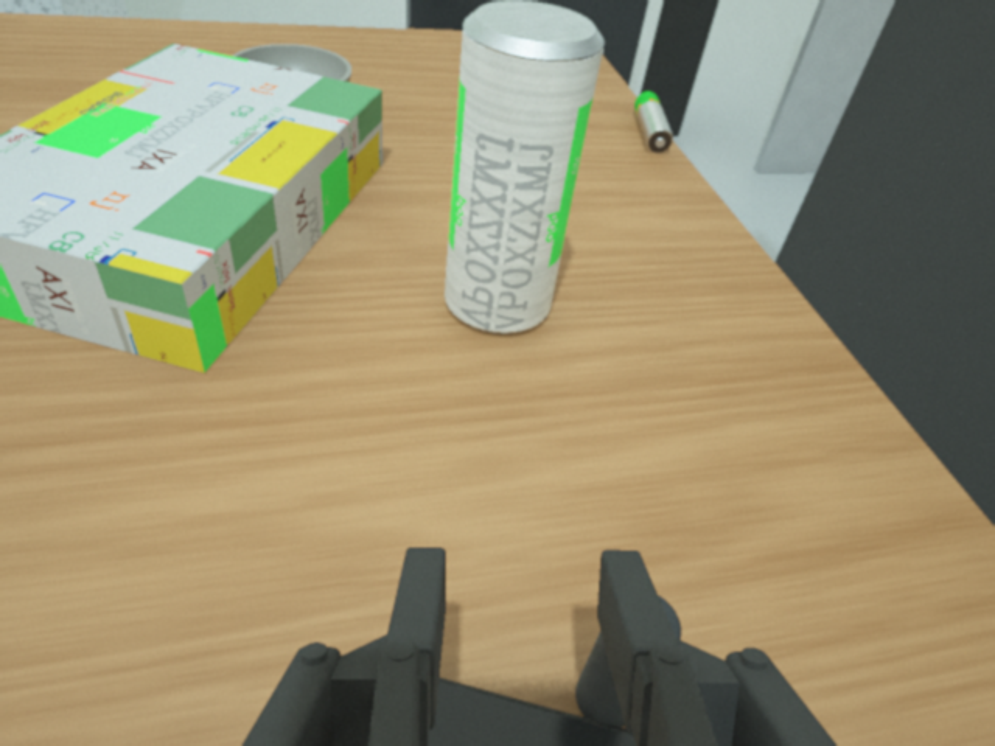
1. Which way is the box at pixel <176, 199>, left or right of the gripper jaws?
left
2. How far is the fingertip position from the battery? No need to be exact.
41 cm
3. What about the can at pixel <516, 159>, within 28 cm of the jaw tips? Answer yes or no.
yes
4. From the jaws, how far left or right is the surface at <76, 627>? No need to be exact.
13 cm left
